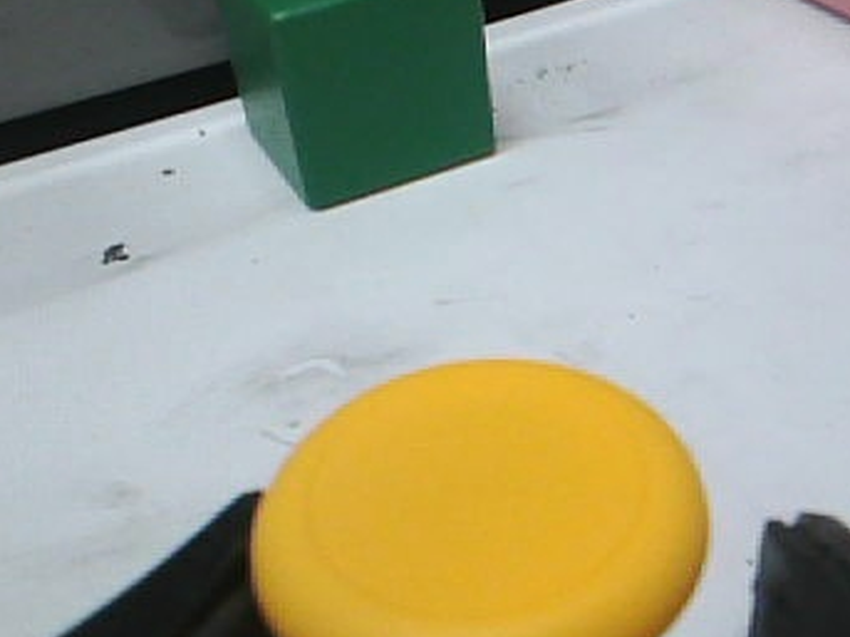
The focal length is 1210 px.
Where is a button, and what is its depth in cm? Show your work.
Position in the image: (479, 544)
Edges: (254, 539), (705, 539)
Size in the image = 705 - 254 = 451 px
Actual size ~ 3.7 cm
Depth = focal length * actual size / size in the image = 1210 * 3.7 / 451 = 9.9 cm
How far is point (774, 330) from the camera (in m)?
0.237
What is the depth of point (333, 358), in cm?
23.8
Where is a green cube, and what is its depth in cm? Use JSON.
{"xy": [353, 11], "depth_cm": 25.9}
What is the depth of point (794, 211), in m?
0.269
